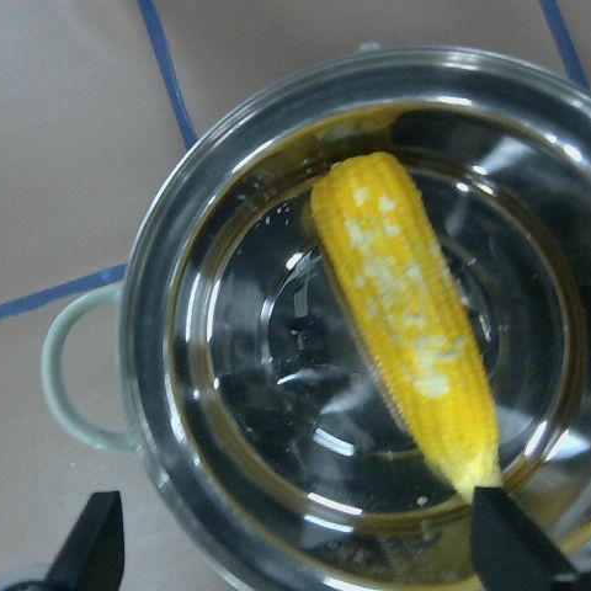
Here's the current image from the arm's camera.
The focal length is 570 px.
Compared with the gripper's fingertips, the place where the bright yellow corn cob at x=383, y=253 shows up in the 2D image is higher.
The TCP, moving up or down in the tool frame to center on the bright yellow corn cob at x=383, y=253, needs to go 2.6 inches up.
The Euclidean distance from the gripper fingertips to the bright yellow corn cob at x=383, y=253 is 5.3 inches.
